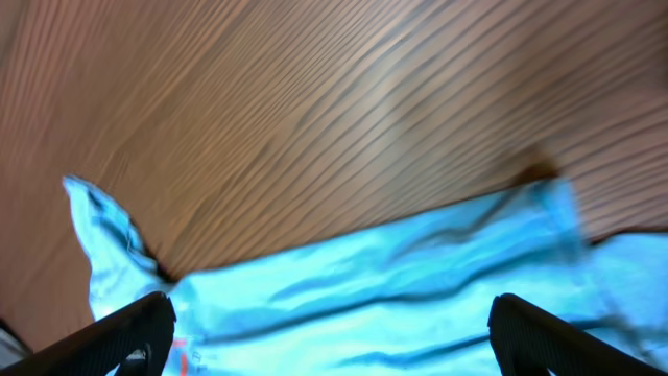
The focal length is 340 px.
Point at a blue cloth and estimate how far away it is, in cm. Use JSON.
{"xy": [365, 303], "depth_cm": 31.3}
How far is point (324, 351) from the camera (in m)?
0.35
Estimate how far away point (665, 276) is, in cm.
22.4
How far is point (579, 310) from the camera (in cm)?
24.7
